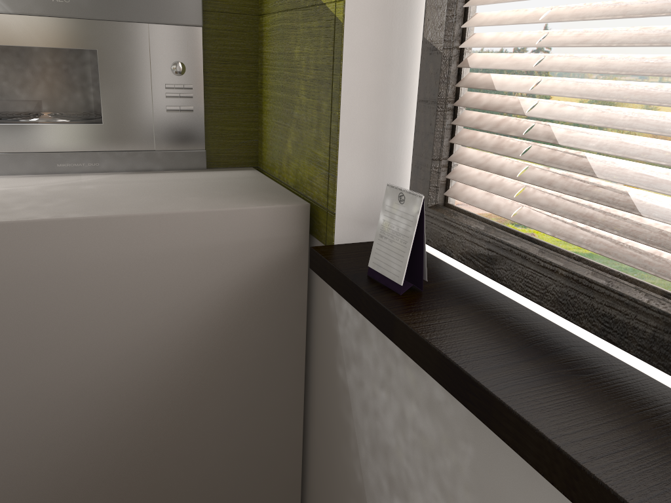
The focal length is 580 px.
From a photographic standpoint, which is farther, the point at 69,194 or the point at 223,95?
the point at 223,95

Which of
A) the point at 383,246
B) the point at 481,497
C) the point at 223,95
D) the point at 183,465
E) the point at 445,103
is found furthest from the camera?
the point at 223,95

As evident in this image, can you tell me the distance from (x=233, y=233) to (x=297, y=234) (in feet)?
0.48

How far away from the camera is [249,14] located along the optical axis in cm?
157

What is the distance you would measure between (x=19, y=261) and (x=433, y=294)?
767 mm

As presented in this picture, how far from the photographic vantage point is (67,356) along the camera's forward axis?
3.87 ft

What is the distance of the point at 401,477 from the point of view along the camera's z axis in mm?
1052

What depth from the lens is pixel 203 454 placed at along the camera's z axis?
1380 millimetres

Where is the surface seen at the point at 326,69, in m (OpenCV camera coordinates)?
(-0.02, -0.37, 1.19)

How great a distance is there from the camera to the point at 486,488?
0.82 meters

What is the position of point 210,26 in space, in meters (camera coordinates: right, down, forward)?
(-0.33, -0.59, 1.53)

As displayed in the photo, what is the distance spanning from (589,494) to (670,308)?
273 mm

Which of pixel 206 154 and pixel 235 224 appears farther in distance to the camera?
pixel 206 154

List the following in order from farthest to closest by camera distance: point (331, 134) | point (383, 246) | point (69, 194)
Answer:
point (69, 194) > point (331, 134) > point (383, 246)

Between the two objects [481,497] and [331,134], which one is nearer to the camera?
[481,497]

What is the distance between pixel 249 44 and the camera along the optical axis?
1.59 meters

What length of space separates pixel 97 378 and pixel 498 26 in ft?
28.3

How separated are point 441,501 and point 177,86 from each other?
1184mm

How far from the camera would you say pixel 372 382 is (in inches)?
44.4

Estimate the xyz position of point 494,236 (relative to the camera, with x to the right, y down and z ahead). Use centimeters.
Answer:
(27, -3, 100)

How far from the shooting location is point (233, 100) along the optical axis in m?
1.61

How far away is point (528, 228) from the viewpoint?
9.22m

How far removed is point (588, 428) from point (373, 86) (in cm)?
77
